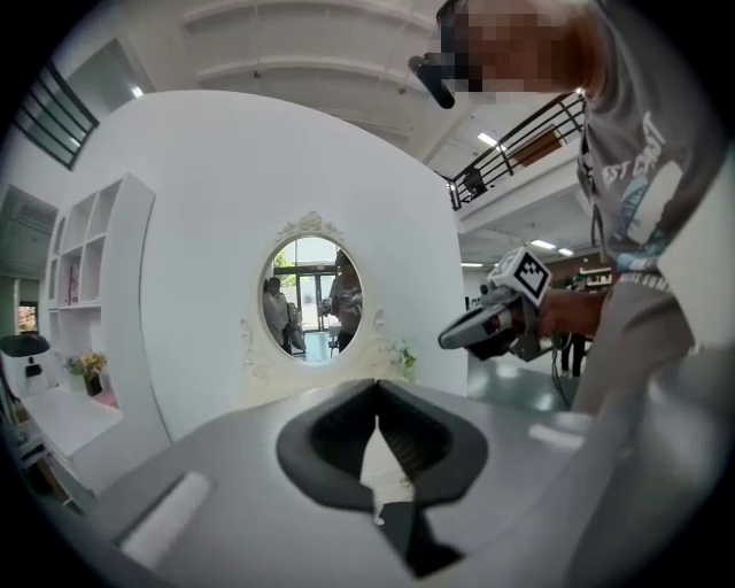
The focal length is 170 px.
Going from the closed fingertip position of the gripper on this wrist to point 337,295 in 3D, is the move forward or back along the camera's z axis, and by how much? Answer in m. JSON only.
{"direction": "forward", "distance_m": 0.710}

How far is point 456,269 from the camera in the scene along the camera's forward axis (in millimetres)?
1070

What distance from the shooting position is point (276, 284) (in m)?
0.724

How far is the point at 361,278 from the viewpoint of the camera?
2.678 ft

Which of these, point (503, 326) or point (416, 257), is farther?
point (416, 257)

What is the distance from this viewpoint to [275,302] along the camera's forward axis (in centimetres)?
71.7

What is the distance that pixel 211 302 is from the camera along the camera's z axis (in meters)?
0.600

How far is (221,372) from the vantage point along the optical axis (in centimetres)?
58.7

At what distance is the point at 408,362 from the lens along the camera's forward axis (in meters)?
0.762

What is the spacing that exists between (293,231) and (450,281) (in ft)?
3.078

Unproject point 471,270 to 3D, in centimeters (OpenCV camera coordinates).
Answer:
(288.4, -63.3, 448.5)

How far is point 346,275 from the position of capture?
83.3 cm

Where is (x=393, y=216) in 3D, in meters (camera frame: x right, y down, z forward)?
(0.130, -0.425, 0.911)

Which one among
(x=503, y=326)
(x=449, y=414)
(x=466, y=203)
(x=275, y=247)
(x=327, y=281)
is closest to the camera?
(x=449, y=414)

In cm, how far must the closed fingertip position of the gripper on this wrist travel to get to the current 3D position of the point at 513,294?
22.5

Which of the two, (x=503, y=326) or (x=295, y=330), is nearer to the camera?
(x=503, y=326)

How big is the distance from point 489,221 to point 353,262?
3.130 meters

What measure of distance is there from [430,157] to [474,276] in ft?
11.731

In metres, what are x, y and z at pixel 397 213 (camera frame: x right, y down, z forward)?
(0.160, -0.454, 0.925)

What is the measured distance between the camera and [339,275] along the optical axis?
32.51 inches

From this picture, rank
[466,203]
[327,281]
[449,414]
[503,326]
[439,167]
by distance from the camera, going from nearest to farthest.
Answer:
[449,414]
[503,326]
[327,281]
[466,203]
[439,167]

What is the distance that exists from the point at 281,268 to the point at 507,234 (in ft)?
15.930

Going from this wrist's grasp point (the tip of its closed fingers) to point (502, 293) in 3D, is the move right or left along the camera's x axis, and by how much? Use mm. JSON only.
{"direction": "right", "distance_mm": 195}

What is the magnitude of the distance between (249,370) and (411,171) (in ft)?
4.788

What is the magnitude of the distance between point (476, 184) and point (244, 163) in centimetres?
393.8

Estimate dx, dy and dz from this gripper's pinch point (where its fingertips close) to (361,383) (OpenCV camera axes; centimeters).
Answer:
(-1.3, 0.3, -1.0)
